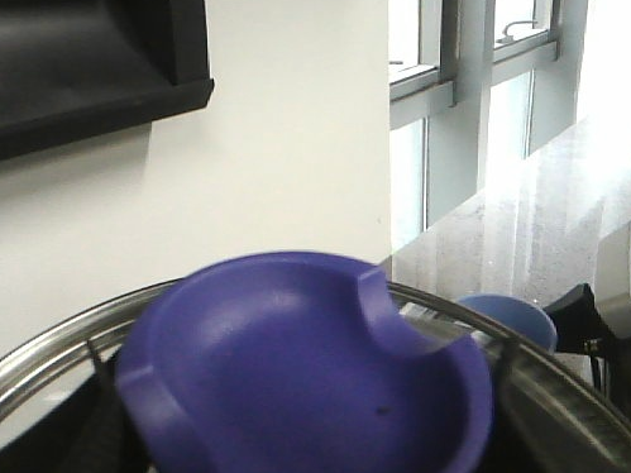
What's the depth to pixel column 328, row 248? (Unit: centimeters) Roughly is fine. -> Roughly 79 cm.
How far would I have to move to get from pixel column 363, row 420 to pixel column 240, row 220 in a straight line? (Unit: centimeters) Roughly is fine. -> Roughly 54 cm.
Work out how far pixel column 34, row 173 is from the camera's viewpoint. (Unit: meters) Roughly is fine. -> Roughly 0.44 m.
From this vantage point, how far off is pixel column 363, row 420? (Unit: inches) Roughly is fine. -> Roughly 4 in.
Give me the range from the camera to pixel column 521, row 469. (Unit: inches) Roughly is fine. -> Roughly 4 in.
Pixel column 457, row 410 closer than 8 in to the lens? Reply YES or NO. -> YES.
